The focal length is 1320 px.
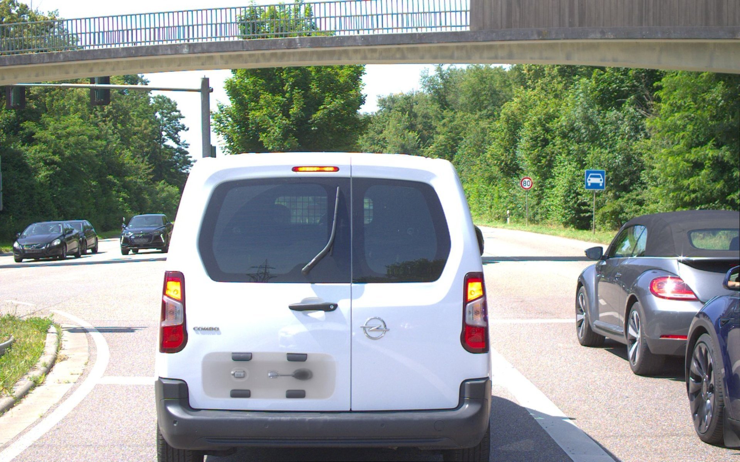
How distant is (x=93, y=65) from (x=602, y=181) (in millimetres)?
24141

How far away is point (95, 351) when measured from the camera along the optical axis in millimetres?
13989

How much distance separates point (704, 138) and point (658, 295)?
3702 centimetres

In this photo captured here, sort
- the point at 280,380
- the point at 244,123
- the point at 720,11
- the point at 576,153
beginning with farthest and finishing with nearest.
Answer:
1. the point at 576,153
2. the point at 244,123
3. the point at 720,11
4. the point at 280,380

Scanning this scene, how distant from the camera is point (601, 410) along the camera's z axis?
10.1 meters

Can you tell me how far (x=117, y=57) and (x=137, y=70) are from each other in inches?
47.6

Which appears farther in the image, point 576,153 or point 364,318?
point 576,153

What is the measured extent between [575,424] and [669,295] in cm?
270

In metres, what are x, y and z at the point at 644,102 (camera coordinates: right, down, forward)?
(12.03, -5.35, 57.24)

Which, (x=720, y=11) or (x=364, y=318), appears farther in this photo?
(x=720, y=11)

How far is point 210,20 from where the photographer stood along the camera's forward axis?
38523 millimetres

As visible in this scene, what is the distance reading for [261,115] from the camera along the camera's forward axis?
48375 mm

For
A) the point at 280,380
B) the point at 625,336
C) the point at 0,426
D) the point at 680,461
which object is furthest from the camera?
the point at 625,336

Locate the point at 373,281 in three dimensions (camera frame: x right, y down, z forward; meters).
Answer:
(0.03, 0.27, 6.58)

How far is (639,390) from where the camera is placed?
11.1 meters

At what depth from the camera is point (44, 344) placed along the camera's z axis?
45.8 ft

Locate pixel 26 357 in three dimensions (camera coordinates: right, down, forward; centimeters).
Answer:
(-324, 124, 1254)

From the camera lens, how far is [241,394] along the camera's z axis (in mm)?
6620

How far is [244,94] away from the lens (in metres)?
48.8

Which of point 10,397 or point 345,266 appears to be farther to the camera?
point 10,397

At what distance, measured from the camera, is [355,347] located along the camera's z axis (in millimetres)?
6558

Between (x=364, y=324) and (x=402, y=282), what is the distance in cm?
28

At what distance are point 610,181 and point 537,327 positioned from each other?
39.8m
